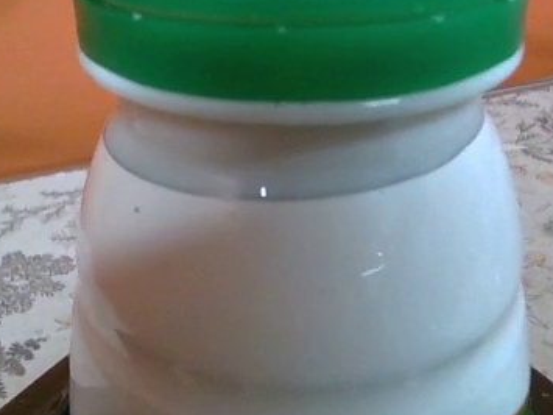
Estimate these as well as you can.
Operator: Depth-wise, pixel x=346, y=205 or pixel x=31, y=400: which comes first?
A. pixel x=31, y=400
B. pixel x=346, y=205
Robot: B.
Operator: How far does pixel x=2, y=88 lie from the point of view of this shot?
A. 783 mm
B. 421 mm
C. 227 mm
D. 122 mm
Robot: B.
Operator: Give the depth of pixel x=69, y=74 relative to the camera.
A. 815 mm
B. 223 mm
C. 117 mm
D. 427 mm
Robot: D.
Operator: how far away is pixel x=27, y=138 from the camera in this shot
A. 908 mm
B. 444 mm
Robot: B.
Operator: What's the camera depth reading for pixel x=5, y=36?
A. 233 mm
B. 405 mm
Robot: B.
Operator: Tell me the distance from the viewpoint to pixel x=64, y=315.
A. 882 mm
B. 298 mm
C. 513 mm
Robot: B.
